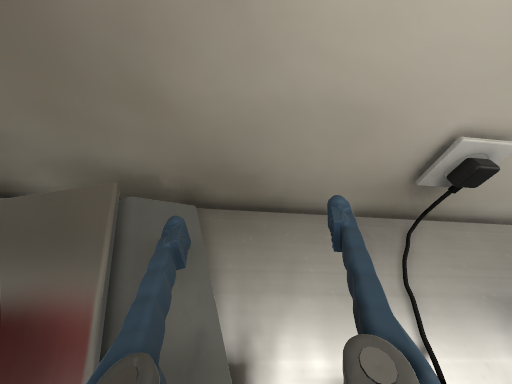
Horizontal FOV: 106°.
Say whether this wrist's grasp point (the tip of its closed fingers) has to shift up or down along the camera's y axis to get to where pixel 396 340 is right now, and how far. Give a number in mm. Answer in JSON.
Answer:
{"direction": "down", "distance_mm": 21}

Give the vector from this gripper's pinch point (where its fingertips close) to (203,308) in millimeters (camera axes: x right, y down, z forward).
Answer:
(-56, 98, 30)

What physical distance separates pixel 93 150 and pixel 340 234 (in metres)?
0.331

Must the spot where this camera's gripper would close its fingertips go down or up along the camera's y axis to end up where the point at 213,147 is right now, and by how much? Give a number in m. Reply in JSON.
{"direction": "up", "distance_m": 0.089}

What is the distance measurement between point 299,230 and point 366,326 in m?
0.276

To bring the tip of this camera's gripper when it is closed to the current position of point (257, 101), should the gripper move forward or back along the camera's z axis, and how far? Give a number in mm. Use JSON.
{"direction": "forward", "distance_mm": 48}

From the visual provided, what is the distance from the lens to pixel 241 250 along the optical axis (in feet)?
0.999

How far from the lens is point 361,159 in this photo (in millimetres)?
287

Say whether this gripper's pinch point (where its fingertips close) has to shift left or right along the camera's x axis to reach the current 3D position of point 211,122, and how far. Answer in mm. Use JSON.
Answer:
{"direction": "left", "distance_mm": 56}

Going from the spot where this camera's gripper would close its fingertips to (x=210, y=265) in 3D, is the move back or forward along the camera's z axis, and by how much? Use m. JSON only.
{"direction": "forward", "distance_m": 0.109}

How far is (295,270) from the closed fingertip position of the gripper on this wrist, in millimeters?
161

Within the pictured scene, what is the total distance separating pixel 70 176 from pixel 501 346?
0.660 meters

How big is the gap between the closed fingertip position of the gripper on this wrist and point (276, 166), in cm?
14.0

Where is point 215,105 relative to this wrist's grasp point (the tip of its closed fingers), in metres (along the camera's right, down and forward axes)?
(-0.048, -0.128, 0.051)

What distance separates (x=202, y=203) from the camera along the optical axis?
1.179 ft

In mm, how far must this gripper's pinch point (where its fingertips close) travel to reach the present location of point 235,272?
143

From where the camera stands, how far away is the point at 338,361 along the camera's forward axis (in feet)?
0.735

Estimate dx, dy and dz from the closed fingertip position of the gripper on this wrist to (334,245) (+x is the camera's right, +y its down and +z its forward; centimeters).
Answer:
(5.6, 1.2, -3.8)

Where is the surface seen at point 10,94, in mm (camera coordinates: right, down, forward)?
(-275, -109, 215)

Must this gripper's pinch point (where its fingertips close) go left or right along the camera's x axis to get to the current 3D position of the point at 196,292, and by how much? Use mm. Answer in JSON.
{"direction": "left", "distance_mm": 66}
